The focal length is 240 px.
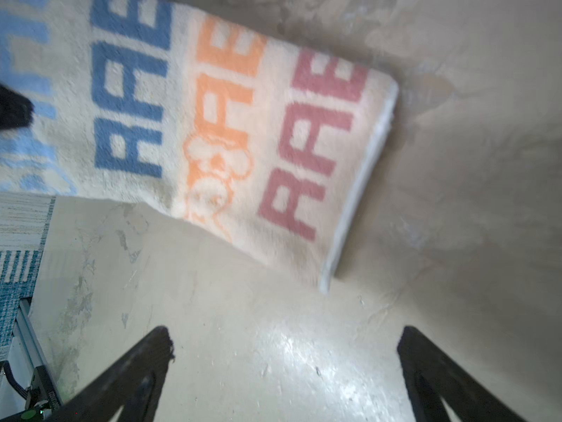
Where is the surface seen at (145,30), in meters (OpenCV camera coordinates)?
(-0.086, -0.107, 0.151)

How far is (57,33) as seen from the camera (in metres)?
0.147

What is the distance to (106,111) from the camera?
0.164 meters

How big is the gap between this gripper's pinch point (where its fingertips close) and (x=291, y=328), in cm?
8.2

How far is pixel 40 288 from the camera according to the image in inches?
19.12

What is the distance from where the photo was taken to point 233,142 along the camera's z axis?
16.7 centimetres

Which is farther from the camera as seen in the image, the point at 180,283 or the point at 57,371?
the point at 57,371

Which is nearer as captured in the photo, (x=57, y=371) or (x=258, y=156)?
(x=258, y=156)

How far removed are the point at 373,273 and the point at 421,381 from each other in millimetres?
66

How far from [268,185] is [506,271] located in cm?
13.6

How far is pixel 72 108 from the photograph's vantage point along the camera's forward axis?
16.1 centimetres

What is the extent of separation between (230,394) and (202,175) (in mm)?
165

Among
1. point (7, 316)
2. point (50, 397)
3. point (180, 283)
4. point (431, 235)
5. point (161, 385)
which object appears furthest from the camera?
point (7, 316)

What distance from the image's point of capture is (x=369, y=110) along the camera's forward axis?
0.444 feet

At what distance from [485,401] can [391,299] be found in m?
0.078

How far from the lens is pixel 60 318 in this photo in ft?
1.344

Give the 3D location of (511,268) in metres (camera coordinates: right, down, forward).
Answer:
(0.110, 0.025, 0.111)

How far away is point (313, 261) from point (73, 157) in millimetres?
179

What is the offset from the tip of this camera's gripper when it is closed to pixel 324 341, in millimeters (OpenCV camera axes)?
(28, 31, 62)

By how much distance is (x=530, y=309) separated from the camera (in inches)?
4.18

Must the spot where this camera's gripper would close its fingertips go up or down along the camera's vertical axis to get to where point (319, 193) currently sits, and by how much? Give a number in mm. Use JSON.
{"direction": "up", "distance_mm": 60}

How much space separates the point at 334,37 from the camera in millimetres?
178

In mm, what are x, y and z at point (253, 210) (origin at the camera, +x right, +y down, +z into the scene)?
(-19, 0, 172)

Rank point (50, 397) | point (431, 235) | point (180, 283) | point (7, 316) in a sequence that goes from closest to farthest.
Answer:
point (431, 235)
point (180, 283)
point (50, 397)
point (7, 316)

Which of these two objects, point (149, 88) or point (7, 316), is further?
point (7, 316)

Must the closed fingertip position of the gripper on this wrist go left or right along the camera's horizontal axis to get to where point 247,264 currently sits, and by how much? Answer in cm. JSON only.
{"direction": "left", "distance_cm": 2.9}

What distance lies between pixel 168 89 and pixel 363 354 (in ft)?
0.666
